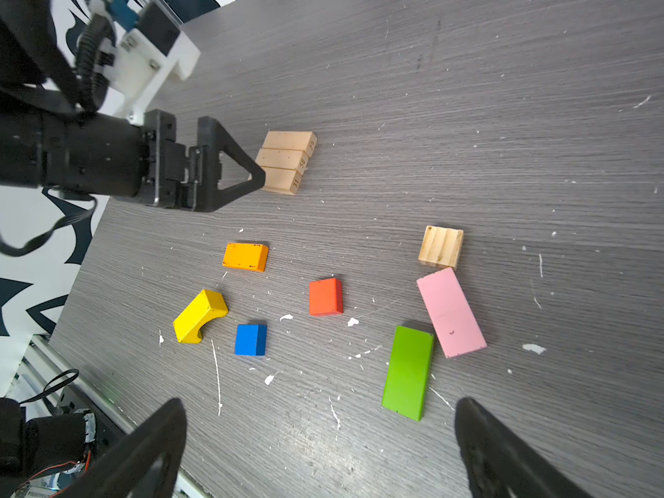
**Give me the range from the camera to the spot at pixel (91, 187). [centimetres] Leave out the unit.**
18.9

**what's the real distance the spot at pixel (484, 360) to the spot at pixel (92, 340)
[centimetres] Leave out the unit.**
55.6

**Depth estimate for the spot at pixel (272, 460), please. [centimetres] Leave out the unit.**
25.5

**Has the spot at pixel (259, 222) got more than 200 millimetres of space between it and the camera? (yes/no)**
Yes.

